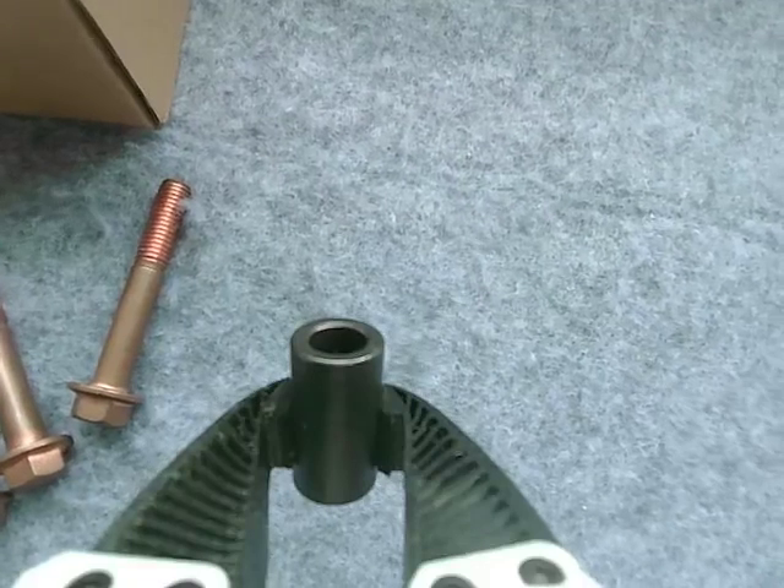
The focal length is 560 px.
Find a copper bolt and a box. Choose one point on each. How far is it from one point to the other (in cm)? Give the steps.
Copper bolt: at (104, 401), depth: about 15.1 cm
Box: at (93, 60), depth: about 14.5 cm
Gap across the image: about 8.9 cm
Depth gap = 15.1 - 14.5 = 0.6 cm
Total distance = sqrt(gap across the image^2 + depth gap^2) = sqrt(8.9^2 + 0.6^2) = 8.9 cm
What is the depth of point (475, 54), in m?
0.195
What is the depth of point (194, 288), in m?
0.172
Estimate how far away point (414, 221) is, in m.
0.181
